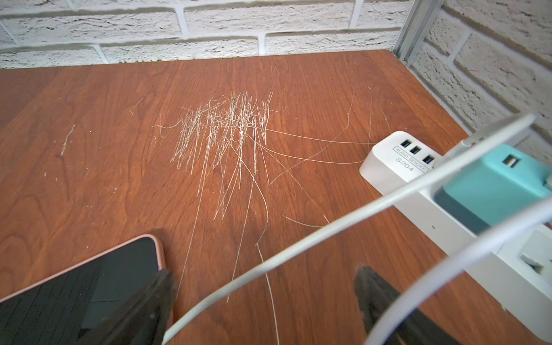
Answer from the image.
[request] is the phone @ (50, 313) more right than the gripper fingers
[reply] nope
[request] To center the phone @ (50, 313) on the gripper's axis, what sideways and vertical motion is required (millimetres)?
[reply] left: 155 mm, down: 60 mm
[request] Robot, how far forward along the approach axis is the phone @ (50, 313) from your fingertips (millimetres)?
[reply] ~16 mm
